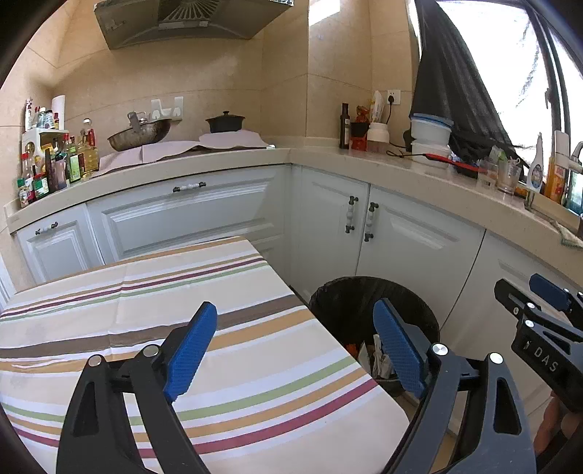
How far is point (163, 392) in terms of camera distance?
0.049 metres

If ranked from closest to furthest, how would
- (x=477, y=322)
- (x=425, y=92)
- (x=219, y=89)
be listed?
(x=477, y=322) < (x=425, y=92) < (x=219, y=89)

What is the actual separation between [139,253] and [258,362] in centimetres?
70.1

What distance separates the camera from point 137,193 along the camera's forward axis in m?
0.594

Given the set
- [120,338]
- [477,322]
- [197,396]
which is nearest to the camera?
[197,396]

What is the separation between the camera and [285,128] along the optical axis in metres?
1.049

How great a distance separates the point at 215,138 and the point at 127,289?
699 millimetres

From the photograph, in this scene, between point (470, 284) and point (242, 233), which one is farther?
point (242, 233)

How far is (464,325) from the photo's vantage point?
410mm

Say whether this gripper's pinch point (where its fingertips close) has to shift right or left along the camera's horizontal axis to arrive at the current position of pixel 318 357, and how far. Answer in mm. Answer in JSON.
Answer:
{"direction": "right", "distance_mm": 28}

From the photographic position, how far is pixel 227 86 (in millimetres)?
1036

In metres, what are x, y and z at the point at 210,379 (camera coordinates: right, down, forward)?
(-0.094, 0.150, 0.205)

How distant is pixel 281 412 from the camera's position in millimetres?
177

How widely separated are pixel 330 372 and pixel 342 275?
0.583 m

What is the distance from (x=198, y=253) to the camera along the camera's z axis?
17.78 inches

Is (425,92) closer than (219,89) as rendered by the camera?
Yes

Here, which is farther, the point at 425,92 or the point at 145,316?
the point at 425,92

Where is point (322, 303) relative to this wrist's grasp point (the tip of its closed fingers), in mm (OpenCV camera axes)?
(60, 89, 334)

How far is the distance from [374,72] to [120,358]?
4.935 feet

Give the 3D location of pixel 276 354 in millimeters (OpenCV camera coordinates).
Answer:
(-22, 131, 245)

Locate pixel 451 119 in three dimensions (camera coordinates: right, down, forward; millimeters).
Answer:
(720, -576, 718)

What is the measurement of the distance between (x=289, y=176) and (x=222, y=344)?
0.763 m

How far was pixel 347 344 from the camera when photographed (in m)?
0.508

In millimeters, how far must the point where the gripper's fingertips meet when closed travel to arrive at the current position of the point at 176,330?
70

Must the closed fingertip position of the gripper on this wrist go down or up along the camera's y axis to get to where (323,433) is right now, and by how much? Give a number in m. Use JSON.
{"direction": "down", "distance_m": 0.145}

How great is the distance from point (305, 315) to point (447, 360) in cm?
25.4

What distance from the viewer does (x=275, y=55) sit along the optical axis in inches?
36.57
